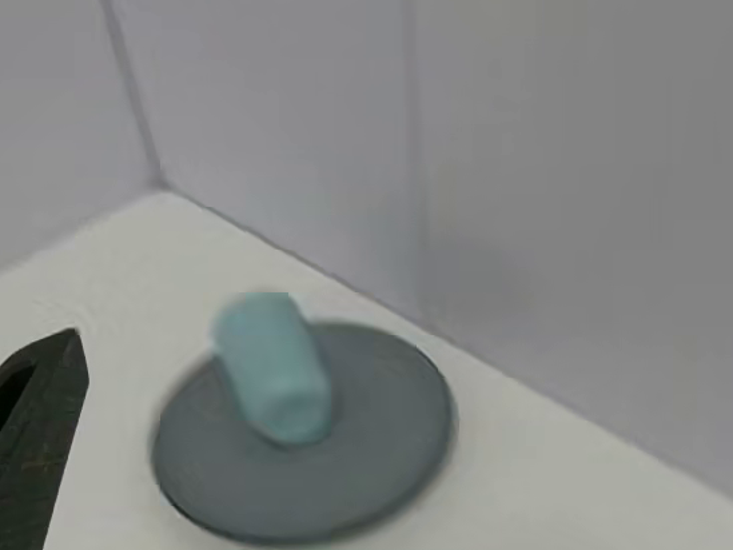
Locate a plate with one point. (385,442)
